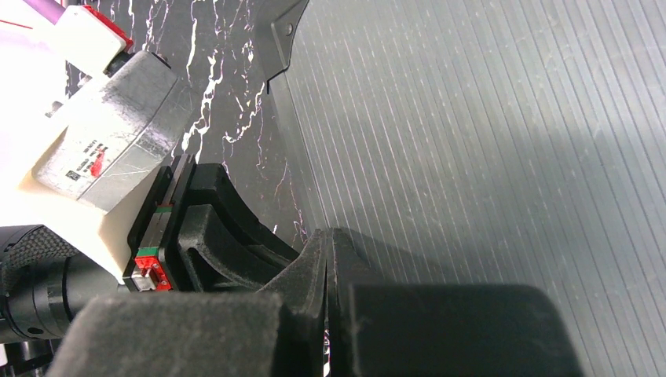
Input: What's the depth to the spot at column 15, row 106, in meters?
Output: 0.535 meters or so.
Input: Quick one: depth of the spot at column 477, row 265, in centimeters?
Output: About 12.0 centimeters.
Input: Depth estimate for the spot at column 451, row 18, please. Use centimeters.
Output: Somewhere near 11.8 centimeters.
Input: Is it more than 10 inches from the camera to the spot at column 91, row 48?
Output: Nope.
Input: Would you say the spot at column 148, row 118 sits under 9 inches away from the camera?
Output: Yep.
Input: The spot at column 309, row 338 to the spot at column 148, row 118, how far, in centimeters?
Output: I'd say 8.3 centimeters.
